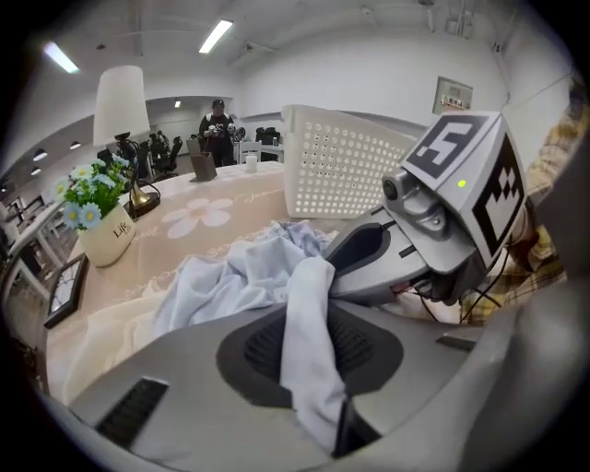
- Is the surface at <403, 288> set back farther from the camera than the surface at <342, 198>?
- no
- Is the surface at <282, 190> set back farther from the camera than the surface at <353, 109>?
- no
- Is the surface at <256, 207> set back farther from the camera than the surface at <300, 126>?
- yes
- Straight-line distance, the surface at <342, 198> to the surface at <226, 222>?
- 24.9 cm
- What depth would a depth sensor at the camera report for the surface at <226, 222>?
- 26.2 cm
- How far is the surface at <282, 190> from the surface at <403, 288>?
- 41.8 cm
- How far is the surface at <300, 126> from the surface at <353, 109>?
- 221.8 cm
